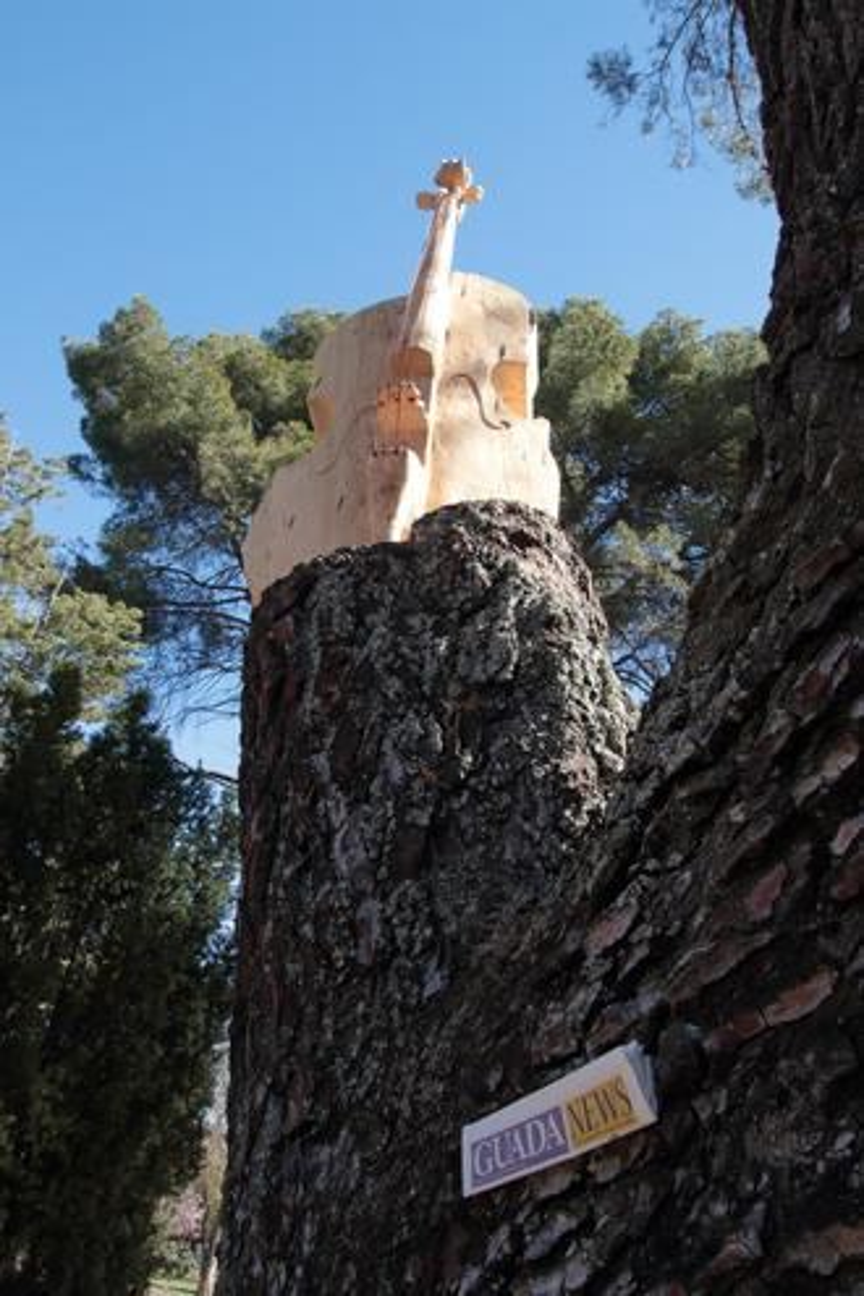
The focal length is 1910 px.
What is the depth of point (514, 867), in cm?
279.9
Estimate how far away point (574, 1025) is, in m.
2.507
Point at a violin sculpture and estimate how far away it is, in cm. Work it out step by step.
Position in the image: (412, 412)
Endpoints: (255, 600), (480, 192)
Size in pixels = √((480 - 255)² + (600 - 192)²) = 466 px
True size ≈ 82.0 cm
Depth = focal length × true size / size in pixels = 1910 × 82.0 / 466 = 336.1 cm
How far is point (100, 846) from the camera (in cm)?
440.8
